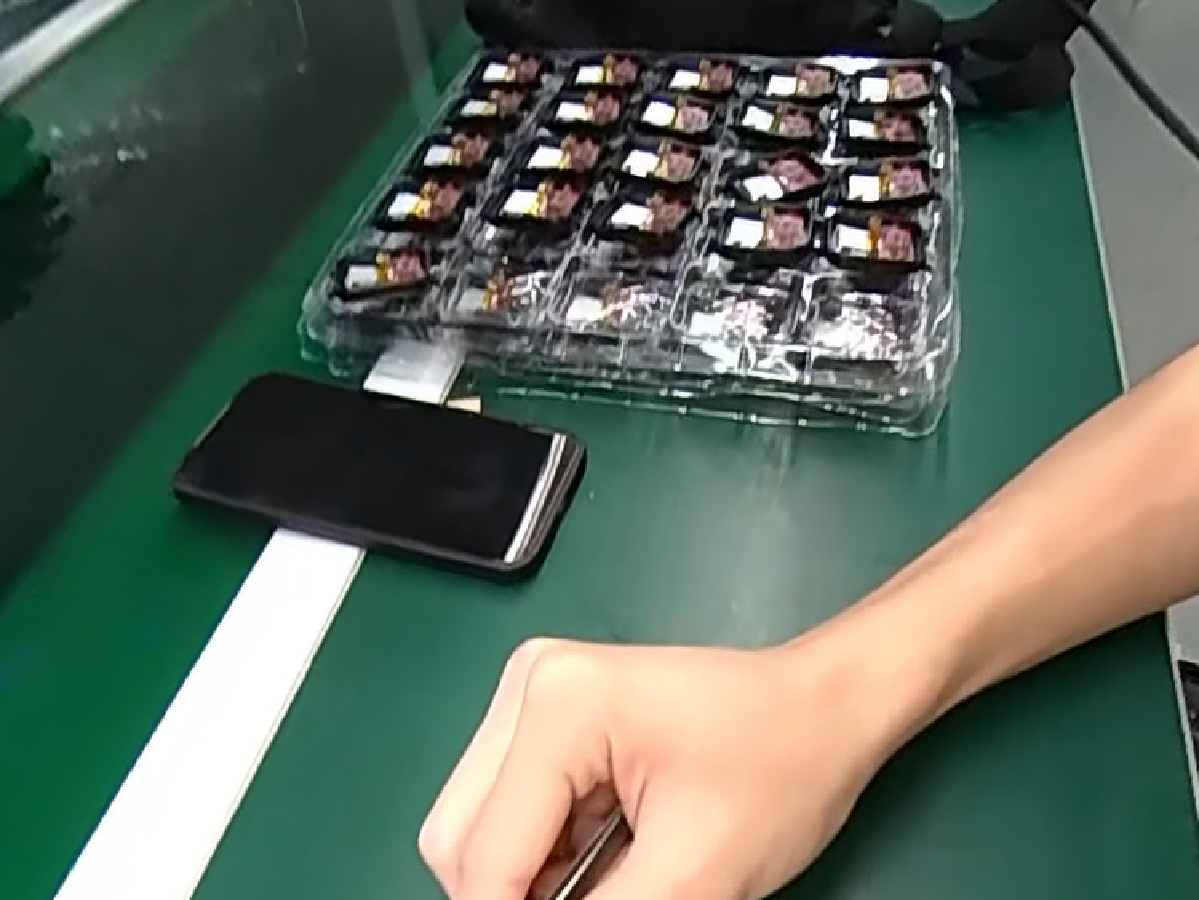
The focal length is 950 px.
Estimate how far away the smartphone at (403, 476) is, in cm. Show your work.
Opposite edges: (202, 434), (565, 513)
Actual size across the line of sight ≈ 15.7 cm
Apparent size = √((565 − 202)² + (513 − 434)²) = 371 px
Depth = focal length × actual size / apparent size = 950 × 15.7 / 371 = 40.2 cm
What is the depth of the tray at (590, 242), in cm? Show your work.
Opposite edges: (317, 274), (961, 336)
Actual size across the line of sight ≈ 33.3 cm
Apparent size = √((961 − 317)² + (336 − 274)²) = 647 px
Depth = focal length × actual size / apparent size = 950 × 33.3 / 647 = 48.9 cm
